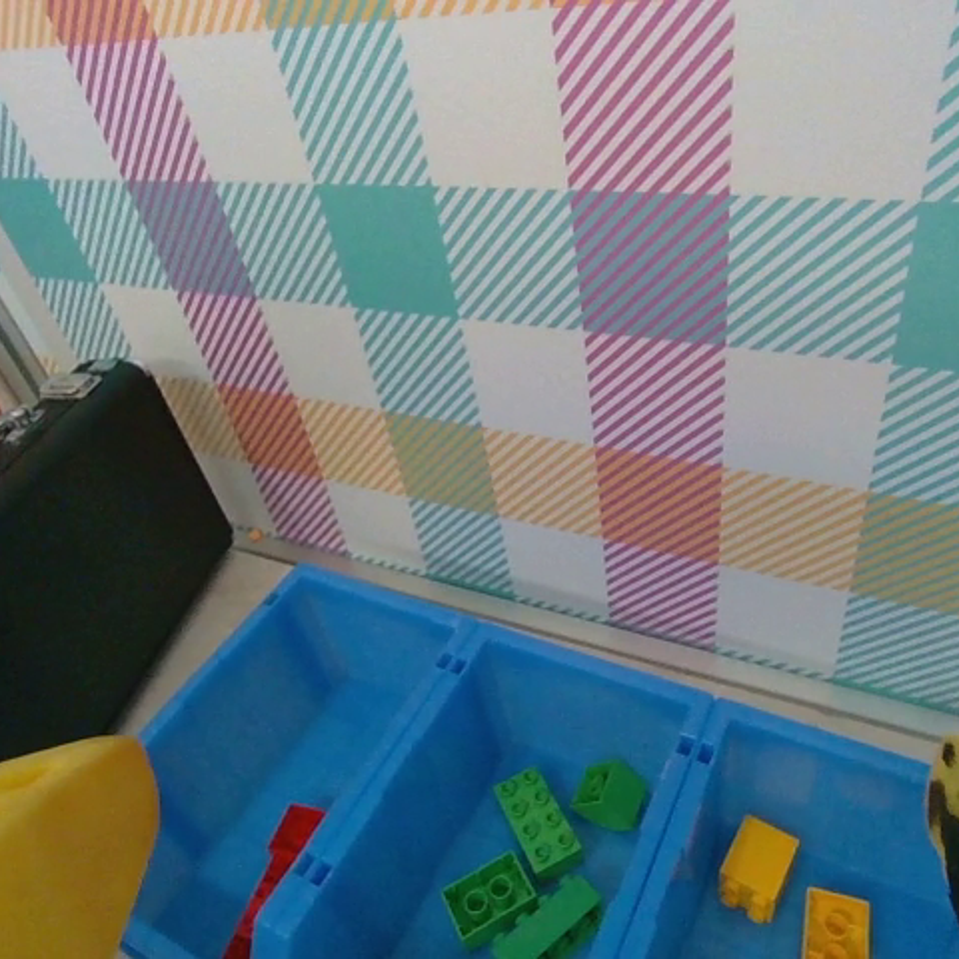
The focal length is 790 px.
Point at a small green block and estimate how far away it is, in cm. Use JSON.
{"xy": [552, 850], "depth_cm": 47.2}
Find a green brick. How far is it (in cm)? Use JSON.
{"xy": [490, 898], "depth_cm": 45.7}
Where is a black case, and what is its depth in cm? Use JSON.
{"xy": [60, 544], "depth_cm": 54.0}
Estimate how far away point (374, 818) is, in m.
0.415
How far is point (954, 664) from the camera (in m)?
0.522
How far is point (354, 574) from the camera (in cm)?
73.5
